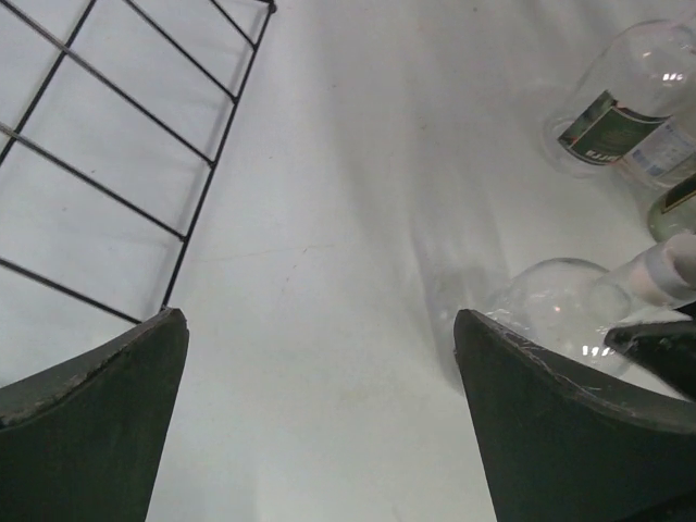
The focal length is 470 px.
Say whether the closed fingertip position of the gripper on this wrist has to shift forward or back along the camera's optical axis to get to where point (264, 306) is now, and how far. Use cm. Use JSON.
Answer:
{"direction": "forward", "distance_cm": 27.6}

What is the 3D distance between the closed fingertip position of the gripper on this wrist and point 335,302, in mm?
291

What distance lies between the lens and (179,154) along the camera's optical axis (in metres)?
0.471

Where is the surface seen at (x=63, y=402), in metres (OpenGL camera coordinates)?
(-0.049, -0.024, -0.077)

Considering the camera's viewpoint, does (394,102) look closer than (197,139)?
No

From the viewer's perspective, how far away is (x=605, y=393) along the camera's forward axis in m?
0.082

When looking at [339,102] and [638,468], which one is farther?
[339,102]

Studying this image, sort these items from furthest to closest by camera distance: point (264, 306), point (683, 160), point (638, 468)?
point (683, 160) → point (264, 306) → point (638, 468)

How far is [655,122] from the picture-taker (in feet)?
1.538

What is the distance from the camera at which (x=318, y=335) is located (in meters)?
0.424

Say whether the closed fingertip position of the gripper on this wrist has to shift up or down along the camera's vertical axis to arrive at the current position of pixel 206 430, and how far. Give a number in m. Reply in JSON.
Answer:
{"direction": "down", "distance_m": 0.120}

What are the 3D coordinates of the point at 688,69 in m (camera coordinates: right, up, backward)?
(0.311, 0.176, -0.441)

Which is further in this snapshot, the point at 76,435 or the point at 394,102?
the point at 394,102

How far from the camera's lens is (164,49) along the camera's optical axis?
1.710ft

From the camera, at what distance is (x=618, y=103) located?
460mm

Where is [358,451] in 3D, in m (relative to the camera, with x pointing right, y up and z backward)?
(0.008, -0.160, -0.392)

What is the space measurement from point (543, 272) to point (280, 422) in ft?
0.788

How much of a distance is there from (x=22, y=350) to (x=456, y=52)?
583mm

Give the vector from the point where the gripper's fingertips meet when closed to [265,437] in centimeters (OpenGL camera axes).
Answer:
(-5.8, -12.8, -23.2)

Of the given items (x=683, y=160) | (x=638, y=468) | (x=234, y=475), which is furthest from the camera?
(x=683, y=160)

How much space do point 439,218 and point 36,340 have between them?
394mm

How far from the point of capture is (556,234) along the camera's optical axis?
20.49 inches

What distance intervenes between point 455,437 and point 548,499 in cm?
34.5

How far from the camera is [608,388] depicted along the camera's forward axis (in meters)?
0.085

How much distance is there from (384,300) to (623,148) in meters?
0.306

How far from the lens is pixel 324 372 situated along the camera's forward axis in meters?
0.412

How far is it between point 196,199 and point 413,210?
0.223 metres
